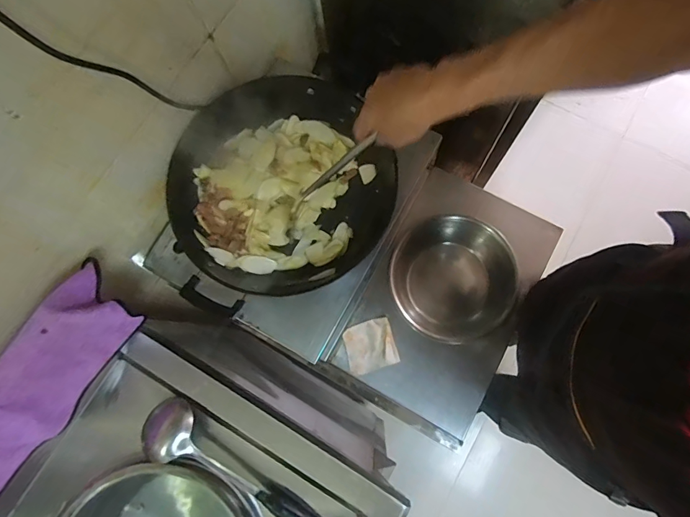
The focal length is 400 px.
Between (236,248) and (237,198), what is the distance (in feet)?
0.300

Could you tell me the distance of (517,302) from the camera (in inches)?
33.00

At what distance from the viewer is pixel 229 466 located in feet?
2.189

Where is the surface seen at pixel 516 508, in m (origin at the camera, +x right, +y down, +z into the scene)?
(0.612, 0.888, 1.396)

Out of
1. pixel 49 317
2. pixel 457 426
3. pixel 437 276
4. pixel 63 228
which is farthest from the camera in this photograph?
pixel 437 276

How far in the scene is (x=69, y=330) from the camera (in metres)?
0.574

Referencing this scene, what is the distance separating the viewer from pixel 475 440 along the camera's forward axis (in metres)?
1.486

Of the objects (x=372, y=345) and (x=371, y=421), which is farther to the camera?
(x=371, y=421)

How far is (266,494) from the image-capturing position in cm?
62.7

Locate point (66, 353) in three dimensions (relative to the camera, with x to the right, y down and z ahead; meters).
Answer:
(-0.390, 0.134, 0.602)

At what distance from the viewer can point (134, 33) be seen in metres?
0.561

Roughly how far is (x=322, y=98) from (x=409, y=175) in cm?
24.6

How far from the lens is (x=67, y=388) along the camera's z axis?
627mm

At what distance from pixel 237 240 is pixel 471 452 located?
4.085ft

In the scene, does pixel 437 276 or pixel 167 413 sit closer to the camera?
pixel 167 413

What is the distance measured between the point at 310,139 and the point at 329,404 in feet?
2.519

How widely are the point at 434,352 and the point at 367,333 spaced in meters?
0.158

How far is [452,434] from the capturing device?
795 millimetres

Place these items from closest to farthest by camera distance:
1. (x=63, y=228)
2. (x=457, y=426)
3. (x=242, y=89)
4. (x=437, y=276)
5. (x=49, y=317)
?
1. (x=49, y=317)
2. (x=63, y=228)
3. (x=242, y=89)
4. (x=457, y=426)
5. (x=437, y=276)

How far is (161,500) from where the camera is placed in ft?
2.317

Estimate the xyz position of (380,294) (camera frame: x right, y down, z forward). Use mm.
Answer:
(81, 79, 893)

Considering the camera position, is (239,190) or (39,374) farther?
(239,190)

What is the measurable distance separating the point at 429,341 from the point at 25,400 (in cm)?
68.2
